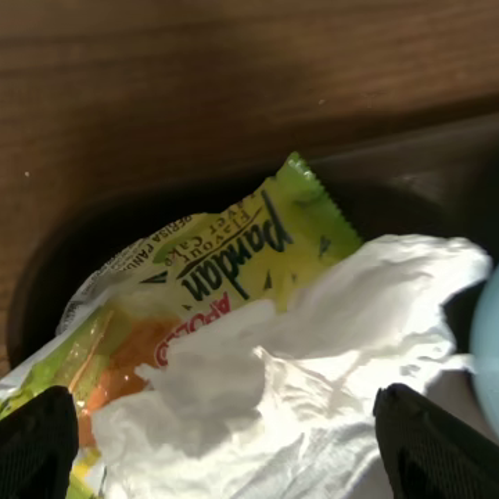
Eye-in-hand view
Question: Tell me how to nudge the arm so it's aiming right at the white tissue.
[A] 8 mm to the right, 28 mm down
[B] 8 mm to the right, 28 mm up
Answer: A

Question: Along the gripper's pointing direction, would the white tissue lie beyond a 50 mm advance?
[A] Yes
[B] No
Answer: B

